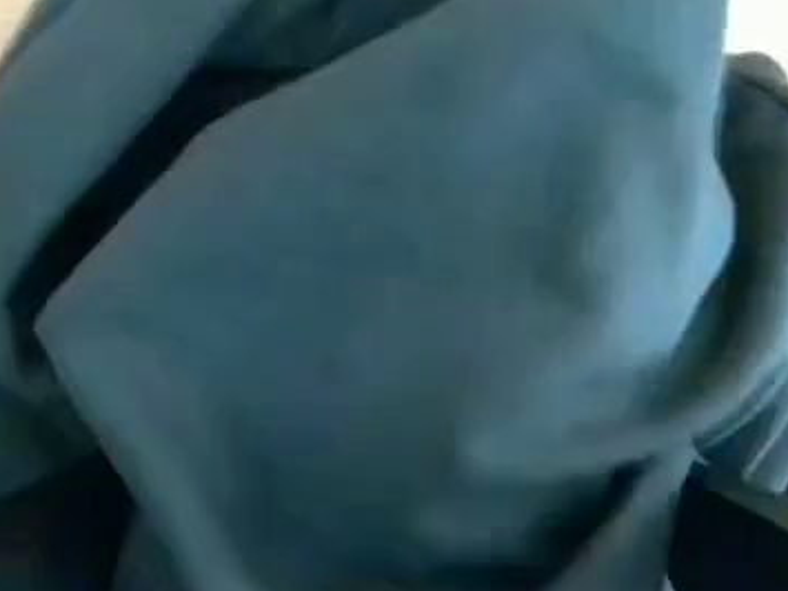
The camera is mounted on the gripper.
Operator: Please find the distance between the dark garment at pixel (425, 381) and the gripper's fingertips.
Options: 2.7 cm | 1.3 cm | 0.6 cm
Robot: 2.7 cm
